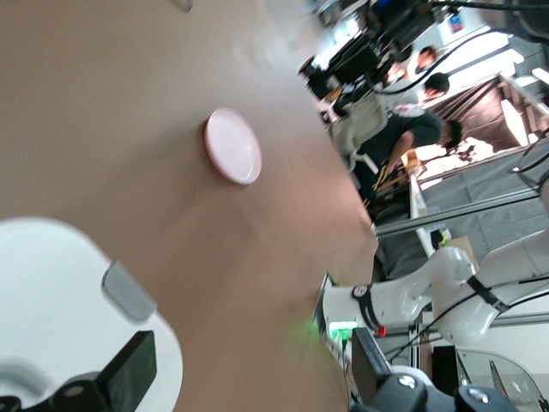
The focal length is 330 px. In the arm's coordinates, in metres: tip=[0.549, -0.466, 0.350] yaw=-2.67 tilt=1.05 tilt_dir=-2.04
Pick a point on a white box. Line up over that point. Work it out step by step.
White box: pixel (60, 283)
Where the gripper would land: (68, 351)
Error right in the picture ≈ -0.019 m
Error up in the picture ≈ 0.052 m
Picture right, in the arm's axes = (cos(yaw), sin(yaw)) = (cos(-2.67), sin(-2.67)) = (-0.891, -0.454)
Picture up, in the arm's axes = (-sin(yaw), cos(yaw)) = (0.454, -0.891)
Move = error right × picture right + error up × picture up = -0.019 × (-0.891, -0.454) + 0.052 × (0.454, -0.891) = (0.041, -0.038) m
Goal = tip + move = (0.549, -0.466) + (0.041, -0.038) = (0.590, -0.504) m
Distance to move = √(0.041² + (-0.038)²) = 0.056 m
Lined up to begin with (within 0.02 m)? 0.056 ≥ 0.02, so no
